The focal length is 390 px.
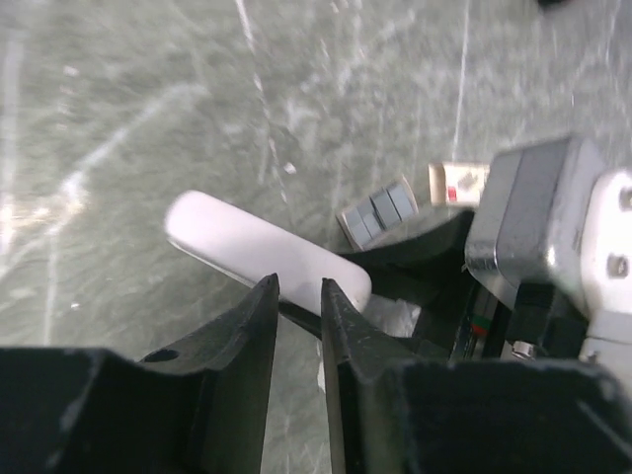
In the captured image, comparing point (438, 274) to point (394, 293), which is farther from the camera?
point (394, 293)

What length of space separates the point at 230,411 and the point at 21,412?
3.4 cm

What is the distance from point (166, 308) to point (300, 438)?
0.394 ft

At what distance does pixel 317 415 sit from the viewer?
252 millimetres

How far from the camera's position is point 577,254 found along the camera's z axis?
90 millimetres

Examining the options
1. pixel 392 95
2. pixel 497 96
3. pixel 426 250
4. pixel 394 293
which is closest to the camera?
pixel 426 250

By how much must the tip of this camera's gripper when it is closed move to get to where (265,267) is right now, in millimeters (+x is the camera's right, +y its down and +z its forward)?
(-17, -5, 30)

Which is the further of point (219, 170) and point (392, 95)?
point (392, 95)

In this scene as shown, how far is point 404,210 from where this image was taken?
10.79 inches

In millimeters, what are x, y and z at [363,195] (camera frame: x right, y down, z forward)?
(35, -31, 274)

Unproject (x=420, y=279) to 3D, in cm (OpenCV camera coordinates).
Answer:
(5.2, 2.0, 19.2)

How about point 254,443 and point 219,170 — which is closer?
point 254,443

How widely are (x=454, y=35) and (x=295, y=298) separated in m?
0.27

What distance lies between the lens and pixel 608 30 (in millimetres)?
427

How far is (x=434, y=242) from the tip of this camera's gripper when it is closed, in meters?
0.06

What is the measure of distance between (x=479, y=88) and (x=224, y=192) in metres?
0.24

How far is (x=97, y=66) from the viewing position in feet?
0.66

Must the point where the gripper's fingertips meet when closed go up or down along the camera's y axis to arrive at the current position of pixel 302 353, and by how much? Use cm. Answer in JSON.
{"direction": "down", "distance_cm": 5.5}

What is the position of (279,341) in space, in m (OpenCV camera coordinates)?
(-0.022, 0.064, 0.242)

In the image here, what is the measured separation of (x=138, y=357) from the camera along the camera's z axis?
0.21m

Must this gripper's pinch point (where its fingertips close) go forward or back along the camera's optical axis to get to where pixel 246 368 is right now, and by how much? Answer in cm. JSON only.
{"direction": "back", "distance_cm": 7.4}

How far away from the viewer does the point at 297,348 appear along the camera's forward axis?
24.7cm

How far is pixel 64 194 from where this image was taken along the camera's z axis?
19.3 cm

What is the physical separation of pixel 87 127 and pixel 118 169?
2.5 cm

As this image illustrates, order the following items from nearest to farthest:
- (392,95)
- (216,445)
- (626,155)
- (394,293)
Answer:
(216,445) < (394,293) < (392,95) < (626,155)

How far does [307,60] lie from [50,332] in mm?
218

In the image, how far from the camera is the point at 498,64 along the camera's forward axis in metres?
0.34
